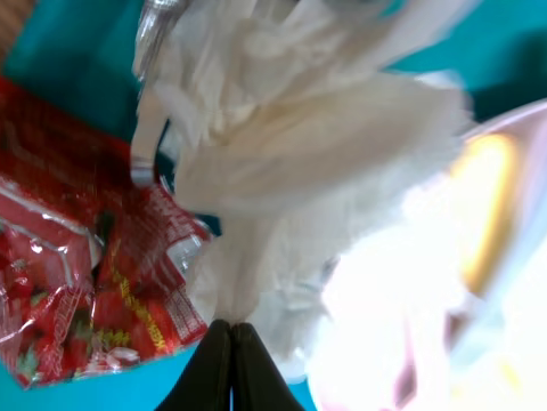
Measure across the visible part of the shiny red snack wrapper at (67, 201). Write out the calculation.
Actual size ≈ 9.3 cm
Endpoints: (28, 92), (127, 366)
Apparent size = √((127 - 28)² + (366 - 92)²) = 291 px
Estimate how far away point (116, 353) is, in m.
0.127
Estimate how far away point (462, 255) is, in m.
0.146
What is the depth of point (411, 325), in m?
0.155
